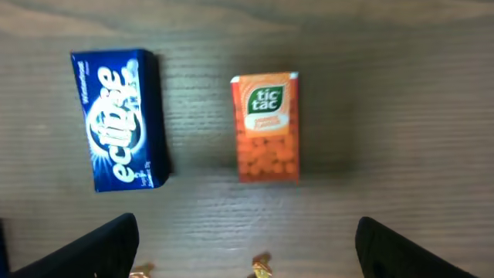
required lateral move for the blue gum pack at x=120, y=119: Left.
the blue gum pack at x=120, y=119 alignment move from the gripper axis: Left: 7.2 cm / up: 2.3 cm.
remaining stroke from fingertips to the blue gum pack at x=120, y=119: 5.5 cm.
